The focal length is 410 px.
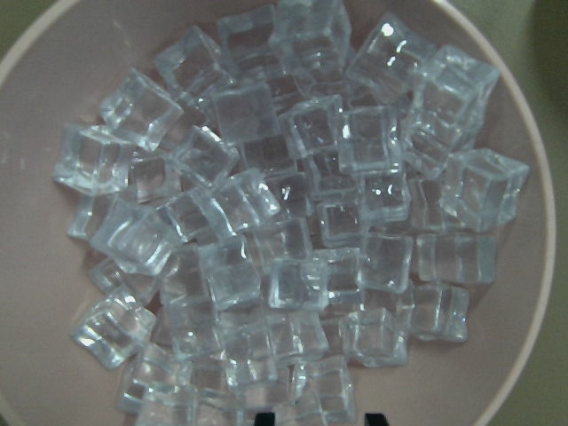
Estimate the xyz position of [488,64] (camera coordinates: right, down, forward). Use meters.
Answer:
(0.068, -0.050, 0.138)

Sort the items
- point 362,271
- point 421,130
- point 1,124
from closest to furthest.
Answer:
1. point 1,124
2. point 421,130
3. point 362,271

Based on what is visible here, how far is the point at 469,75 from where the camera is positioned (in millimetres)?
139

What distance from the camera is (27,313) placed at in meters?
0.15

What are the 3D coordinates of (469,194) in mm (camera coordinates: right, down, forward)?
(71, -6, 157)

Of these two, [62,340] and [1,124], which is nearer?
[1,124]

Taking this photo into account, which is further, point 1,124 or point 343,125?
point 343,125

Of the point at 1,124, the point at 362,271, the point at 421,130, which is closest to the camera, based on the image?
the point at 1,124

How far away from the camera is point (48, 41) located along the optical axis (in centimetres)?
12.6

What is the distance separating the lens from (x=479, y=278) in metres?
0.17

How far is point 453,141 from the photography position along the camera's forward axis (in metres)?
0.15

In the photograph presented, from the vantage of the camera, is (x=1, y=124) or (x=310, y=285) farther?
(x=310, y=285)

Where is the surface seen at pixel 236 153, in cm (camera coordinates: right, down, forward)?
(-2.0, -2.4, 17.3)

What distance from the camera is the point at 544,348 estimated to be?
0.836ft

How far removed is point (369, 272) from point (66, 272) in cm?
12.9

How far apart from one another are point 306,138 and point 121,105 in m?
0.08

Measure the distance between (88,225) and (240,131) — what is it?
0.247 ft

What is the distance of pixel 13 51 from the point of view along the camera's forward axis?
0.400ft

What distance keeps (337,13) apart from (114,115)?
0.10 meters

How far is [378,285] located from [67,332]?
0.425 feet

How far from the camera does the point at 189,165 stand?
0.17m

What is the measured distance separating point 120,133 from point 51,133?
0.03 m

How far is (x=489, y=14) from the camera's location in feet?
0.77
